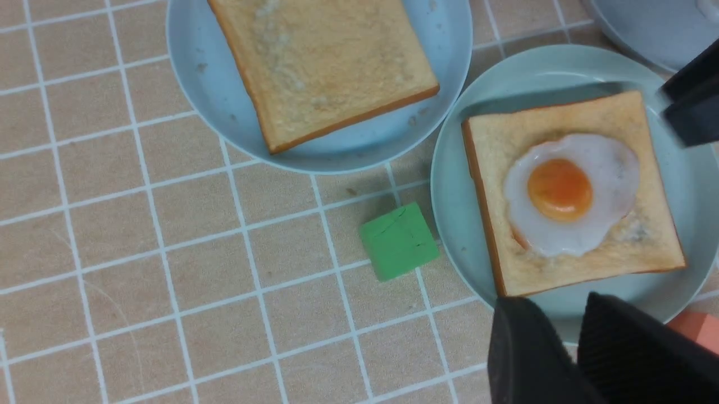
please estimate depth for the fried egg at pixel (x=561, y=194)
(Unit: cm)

30.4cm

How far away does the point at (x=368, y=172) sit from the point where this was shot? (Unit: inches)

12.7in

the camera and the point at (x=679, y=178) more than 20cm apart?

yes

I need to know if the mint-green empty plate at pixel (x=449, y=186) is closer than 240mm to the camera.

no

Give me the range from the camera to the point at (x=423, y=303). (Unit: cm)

31.3cm

